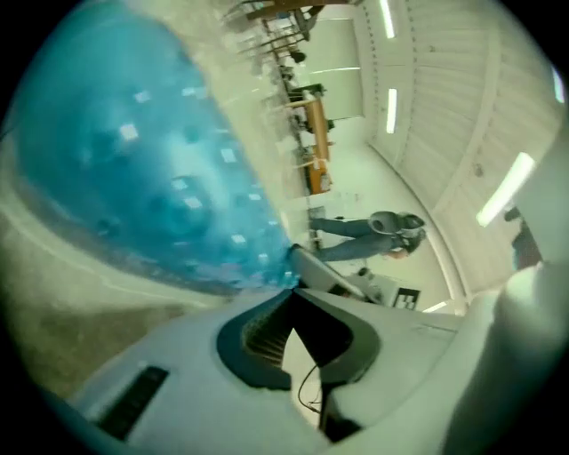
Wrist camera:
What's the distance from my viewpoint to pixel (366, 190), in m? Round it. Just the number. 3.3
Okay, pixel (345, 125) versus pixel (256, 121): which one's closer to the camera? pixel (256, 121)
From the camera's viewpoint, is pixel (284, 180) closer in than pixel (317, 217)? Yes
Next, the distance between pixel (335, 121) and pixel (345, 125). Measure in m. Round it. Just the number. 0.4
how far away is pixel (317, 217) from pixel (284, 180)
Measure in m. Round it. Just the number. 1.7
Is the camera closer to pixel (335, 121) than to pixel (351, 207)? No
